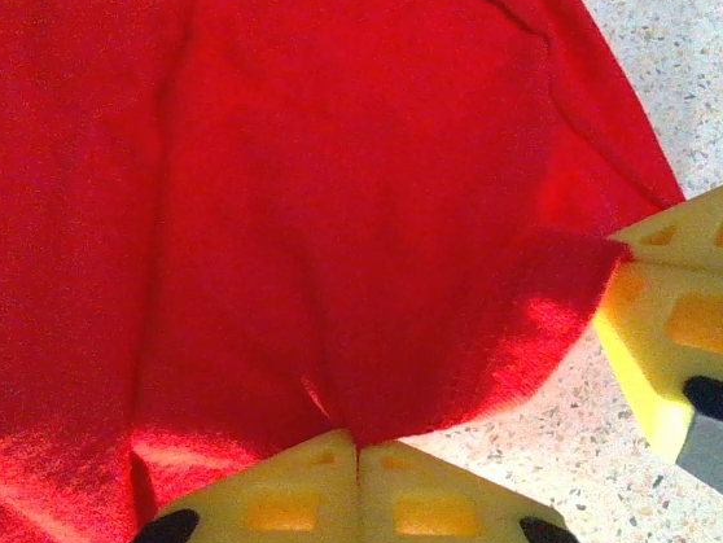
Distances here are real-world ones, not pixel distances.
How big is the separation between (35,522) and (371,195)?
129 mm

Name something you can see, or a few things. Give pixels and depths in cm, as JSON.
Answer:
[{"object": "shirt", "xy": [262, 200], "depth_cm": 15.2}]

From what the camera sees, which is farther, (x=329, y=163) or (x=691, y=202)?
(x=329, y=163)

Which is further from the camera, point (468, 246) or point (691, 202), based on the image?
point (468, 246)

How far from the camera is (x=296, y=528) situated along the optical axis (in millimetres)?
72

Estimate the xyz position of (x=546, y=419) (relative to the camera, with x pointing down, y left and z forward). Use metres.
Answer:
(0.053, -0.066, 0.181)

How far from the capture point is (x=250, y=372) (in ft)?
0.46

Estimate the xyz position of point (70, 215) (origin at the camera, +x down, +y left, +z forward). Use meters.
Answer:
(-0.016, 0.081, 0.138)

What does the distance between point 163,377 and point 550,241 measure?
0.10m

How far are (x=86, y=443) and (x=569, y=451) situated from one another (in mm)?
157

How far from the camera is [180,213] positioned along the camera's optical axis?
0.475ft

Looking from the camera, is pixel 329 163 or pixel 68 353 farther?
pixel 329 163

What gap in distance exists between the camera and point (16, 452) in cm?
12.2

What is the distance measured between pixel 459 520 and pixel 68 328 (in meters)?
0.11

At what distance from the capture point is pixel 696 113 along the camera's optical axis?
20.9 centimetres

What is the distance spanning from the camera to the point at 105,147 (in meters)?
0.14

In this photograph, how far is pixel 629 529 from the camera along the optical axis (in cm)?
18.4

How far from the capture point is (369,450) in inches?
3.18
